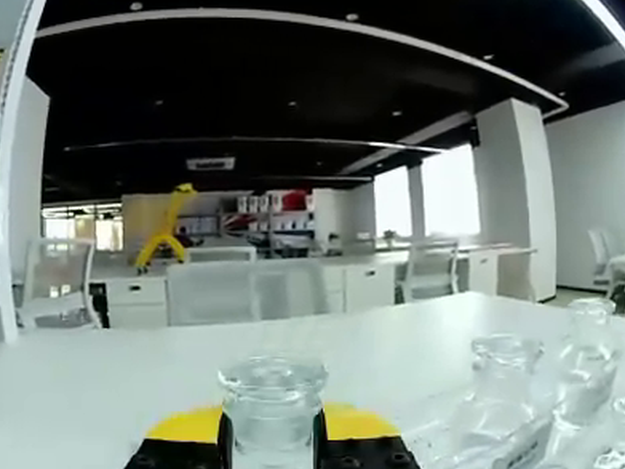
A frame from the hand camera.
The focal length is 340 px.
Question: Work out how much farther the spot at x=330, y=74 lies from the camera than the spot at x=159, y=234 does. Measure in meters. Tell me briefly.
Answer: 1.26m, approximately.

Question: Range to the spot at x=502, y=228? Measure in meters. Tell me briefly.
Answer: About 3.92m from the camera.

Question: The spot at x=330, y=74 is how far from the spot at x=159, y=234? Measure in meters. Tell me briefly.
Answer: They're about 2.49m apart.

Question: Check the photo: how much farther is the spot at x=499, y=114 than the spot at x=152, y=242? Measure in meters. Tell me briefly.
Answer: Roughly 1.68m farther from the camera.

Question: Which one is closer up, the spot at x=405, y=269 or the spot at x=203, y=204? Tell me briefly.
Answer: The spot at x=405, y=269 is in front.

